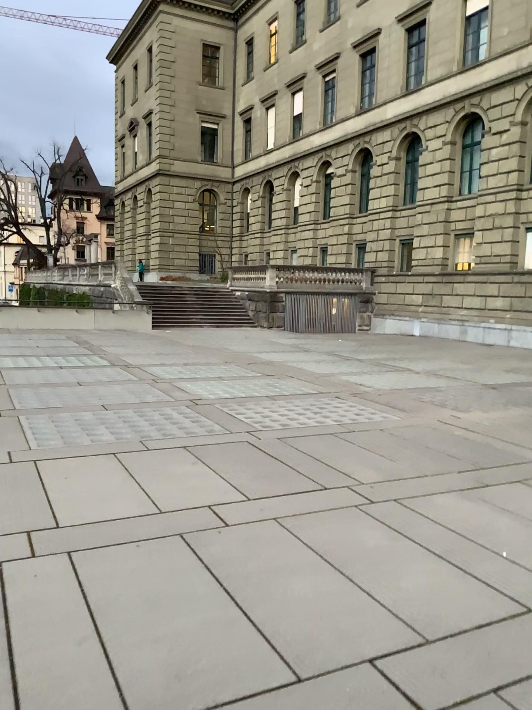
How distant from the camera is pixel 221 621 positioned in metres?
3.02

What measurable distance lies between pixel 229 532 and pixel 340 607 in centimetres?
113

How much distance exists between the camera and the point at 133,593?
3.26 meters

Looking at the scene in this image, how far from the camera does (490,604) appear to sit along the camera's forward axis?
3.32 m

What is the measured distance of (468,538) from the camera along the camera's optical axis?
13.8ft

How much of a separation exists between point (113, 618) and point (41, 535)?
3.84ft

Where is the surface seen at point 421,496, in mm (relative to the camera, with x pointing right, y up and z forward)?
(1326, -1266, 4992)

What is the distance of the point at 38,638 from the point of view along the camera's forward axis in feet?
9.16

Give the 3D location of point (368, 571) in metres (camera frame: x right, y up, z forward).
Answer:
(0.64, -1.39, 3.64)

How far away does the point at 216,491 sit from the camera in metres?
4.88

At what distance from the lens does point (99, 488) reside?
472 centimetres

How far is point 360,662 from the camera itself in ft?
8.96

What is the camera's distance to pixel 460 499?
4957 millimetres

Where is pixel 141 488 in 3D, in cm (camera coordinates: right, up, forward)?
(-101, -115, 480)
